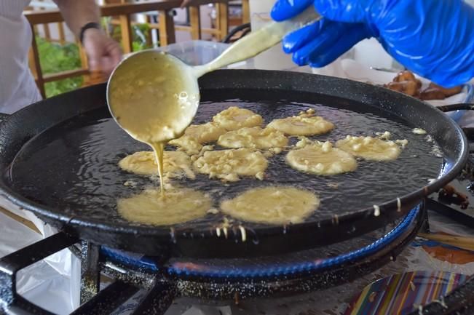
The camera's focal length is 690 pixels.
How do the plastic container near 195,51 and the frying batter fritter near 272,205 compare, which is closer to the camera?
the frying batter fritter

Need the closer of the metal ladle near 174,84 and the surface at 255,250 to the camera.
the surface at 255,250

Range to the surface at 376,120? [centimeters]
about 97.3 cm

Next, the distance between the frying batter fritter near 272,205 and the plastic container near 195,51. [centimeters]
about 76.6 cm

How much distance separates the camera from the surface at 118,99? [centimeters]
about 83.4 cm

How far is it from the metal ladle near 174,84 over to the surface at 376,120? [centimeters]
about 30.6 cm

Please tell me the depth of the surface at 397,172 as seen from the camera. [centimeters]
about 82.4 cm

